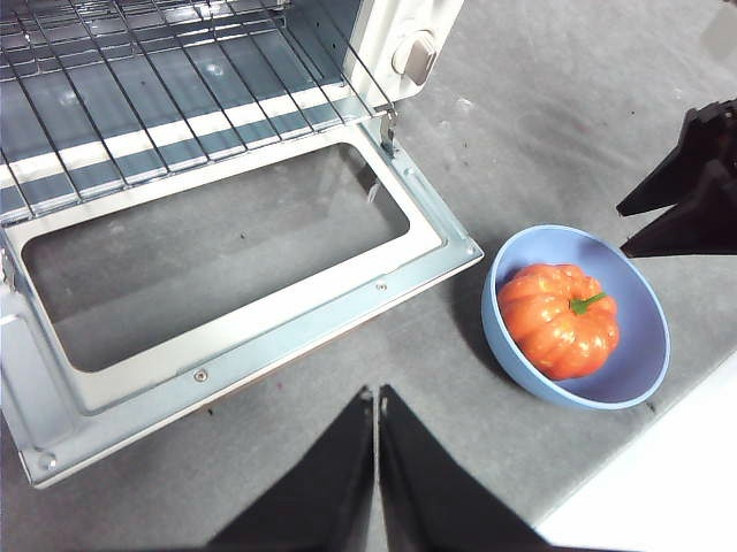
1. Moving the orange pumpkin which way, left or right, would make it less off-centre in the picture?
left
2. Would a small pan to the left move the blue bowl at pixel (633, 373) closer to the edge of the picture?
yes
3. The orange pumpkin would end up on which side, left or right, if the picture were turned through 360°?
right
